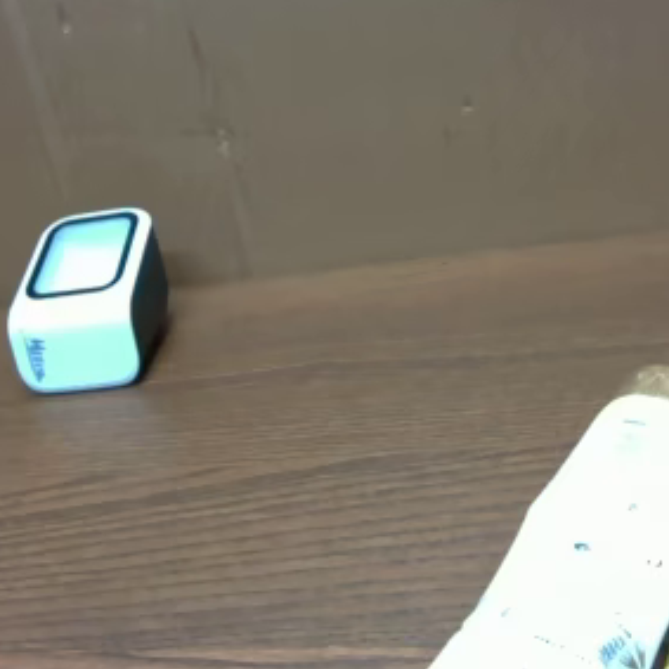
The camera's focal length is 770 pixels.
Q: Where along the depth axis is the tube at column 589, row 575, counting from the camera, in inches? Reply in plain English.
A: The depth of the tube at column 589, row 575 is 10.5 inches.
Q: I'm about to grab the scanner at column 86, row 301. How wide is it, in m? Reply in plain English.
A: The scanner at column 86, row 301 measures 0.112 meters across.
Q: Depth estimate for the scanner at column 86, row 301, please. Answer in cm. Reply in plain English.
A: Measured from the camera, the scanner at column 86, row 301 is 51.5 centimeters away.
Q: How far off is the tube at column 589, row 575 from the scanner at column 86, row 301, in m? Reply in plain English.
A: Going straight from the scanner at column 86, row 301 to the tube at column 589, row 575 covers 0.366 meters.
